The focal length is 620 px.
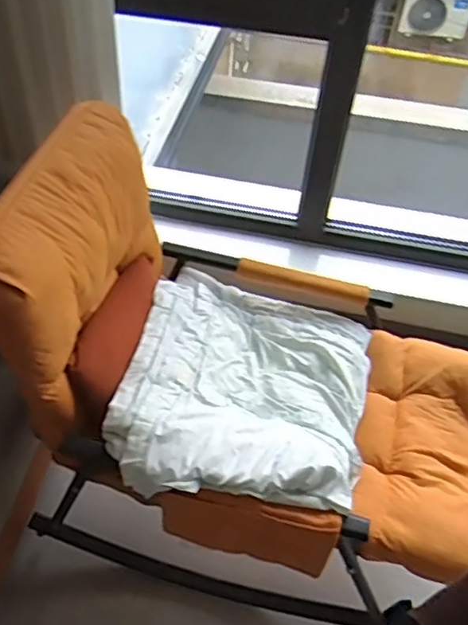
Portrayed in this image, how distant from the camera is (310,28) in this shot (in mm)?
1320

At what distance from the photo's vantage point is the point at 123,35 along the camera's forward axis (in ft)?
8.732

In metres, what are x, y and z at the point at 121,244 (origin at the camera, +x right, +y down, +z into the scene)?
(-0.215, -0.130, 1.155)

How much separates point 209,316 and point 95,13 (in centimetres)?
67.2

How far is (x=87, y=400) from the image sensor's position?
104.3 cm

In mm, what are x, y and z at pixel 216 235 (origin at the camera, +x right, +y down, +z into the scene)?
(-56, -232, 1838)

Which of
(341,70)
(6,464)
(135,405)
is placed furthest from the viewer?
(341,70)

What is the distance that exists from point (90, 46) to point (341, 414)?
0.919 m

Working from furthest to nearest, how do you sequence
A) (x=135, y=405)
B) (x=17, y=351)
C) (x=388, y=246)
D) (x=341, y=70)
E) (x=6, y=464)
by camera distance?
(x=388, y=246) → (x=341, y=70) → (x=6, y=464) → (x=135, y=405) → (x=17, y=351)

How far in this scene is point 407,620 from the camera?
0.397m

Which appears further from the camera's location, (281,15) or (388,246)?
(388,246)

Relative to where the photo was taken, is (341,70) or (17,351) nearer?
(17,351)

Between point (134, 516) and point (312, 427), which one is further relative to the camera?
point (134, 516)

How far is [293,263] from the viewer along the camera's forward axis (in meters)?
1.874

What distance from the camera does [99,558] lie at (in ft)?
4.458

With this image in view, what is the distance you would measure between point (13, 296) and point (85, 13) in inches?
27.43

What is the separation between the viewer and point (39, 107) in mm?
1371

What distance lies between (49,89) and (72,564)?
1049mm

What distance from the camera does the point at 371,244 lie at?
5.781ft

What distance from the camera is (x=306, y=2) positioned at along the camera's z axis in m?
1.293

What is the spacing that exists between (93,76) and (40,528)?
99.8 centimetres

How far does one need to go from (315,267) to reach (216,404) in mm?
830

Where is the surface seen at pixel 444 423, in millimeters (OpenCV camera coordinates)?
(425, 224, 1287)
